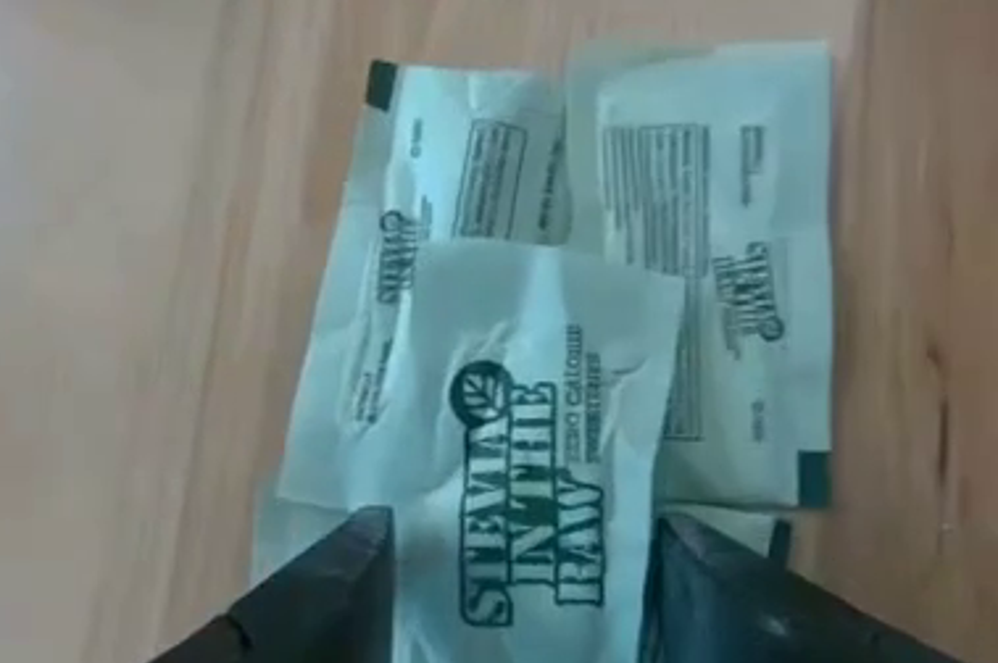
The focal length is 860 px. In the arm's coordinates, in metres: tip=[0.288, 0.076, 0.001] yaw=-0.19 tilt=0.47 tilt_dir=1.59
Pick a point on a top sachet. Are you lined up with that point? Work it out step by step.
Top sachet: pixel (506, 588)
Spot straight below the gripper: (538, 558)
Gap right in the picture ≈ -0.004 m
Gap up in the picture ≈ -0.004 m
Picture right, in the arm's axes = (cos(yaw), sin(yaw)) = (cos(-0.19), sin(-0.19)) = (0.982, -0.189)
Picture up, in the arm's axes = (-sin(yaw), cos(yaw)) = (0.189, 0.982)
Move = gap right × picture right + gap up × picture up = -0.004 × (0.982, -0.189) + (-0.004) × (0.189, 0.982) = (-0.005, -0.003) m
Goal = tip + move = (0.288, 0.076) + (-0.005, -0.003) = (0.283, 0.073) m
Length of the move = √((-0.005)² + (-0.003)²) = 0.006 m
Lined up (within 0.02 m)? 0.006 < 0.02, so yes
